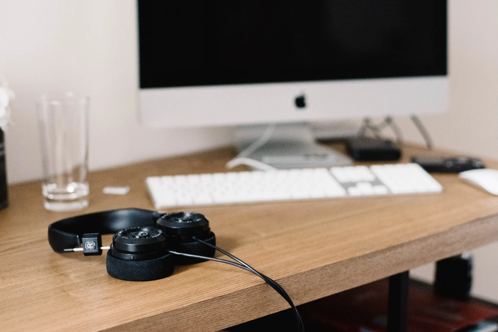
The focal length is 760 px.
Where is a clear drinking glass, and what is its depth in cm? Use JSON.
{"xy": [65, 150], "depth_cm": 105.2}
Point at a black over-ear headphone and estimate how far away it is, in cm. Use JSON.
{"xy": [136, 240], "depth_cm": 79.5}
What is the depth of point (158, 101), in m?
1.138
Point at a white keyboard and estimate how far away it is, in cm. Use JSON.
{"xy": [290, 185], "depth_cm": 107.0}
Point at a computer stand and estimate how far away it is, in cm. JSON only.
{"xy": [287, 147], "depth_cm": 131.3}
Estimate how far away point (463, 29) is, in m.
1.590
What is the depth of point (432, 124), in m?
1.673
